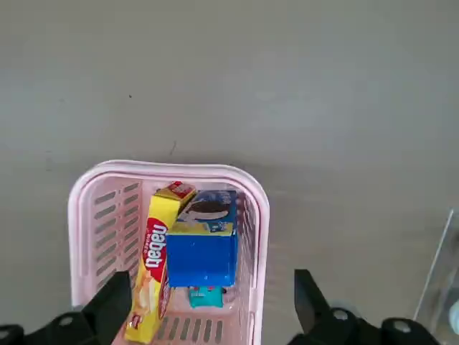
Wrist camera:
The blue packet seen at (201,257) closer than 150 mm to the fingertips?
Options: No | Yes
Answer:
Yes
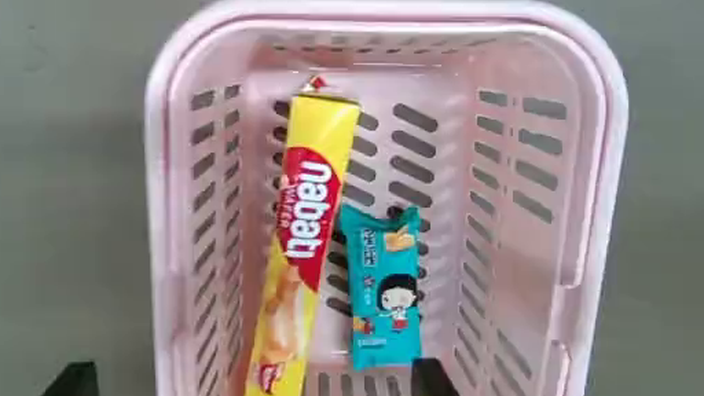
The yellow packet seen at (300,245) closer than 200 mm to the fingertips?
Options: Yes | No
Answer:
Yes
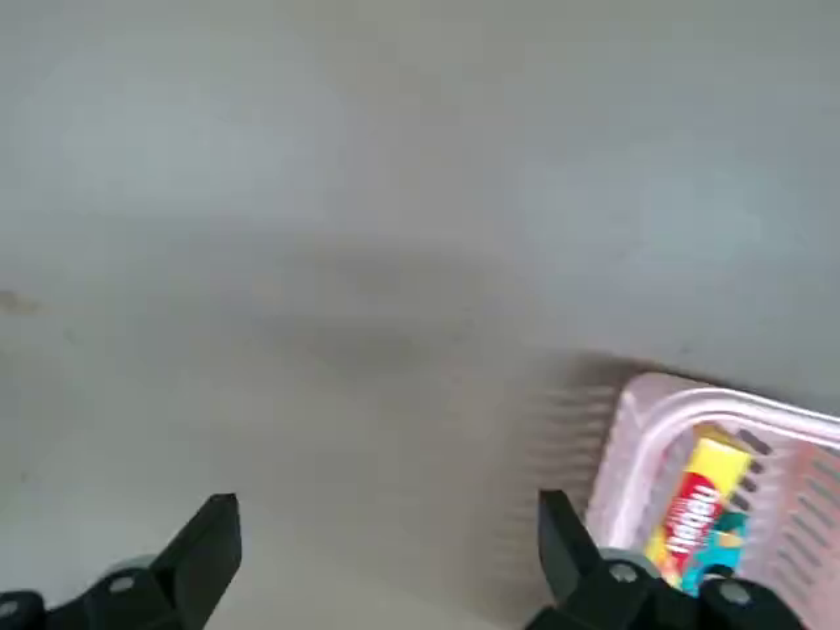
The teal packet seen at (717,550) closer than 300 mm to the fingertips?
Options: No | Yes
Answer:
No
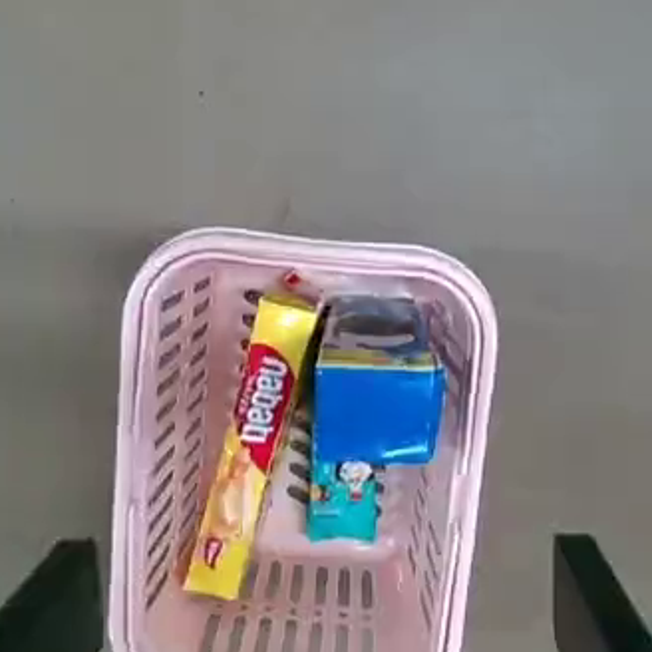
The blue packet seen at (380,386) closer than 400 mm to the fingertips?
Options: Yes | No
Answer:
Yes
